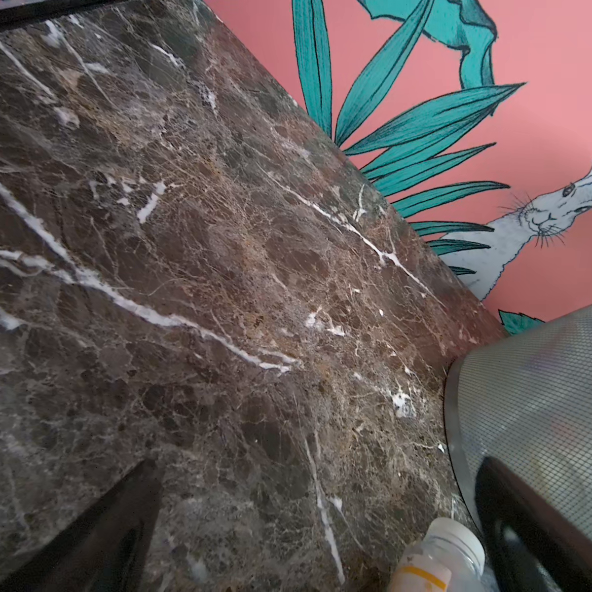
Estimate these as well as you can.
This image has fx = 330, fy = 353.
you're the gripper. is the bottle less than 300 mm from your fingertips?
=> Yes
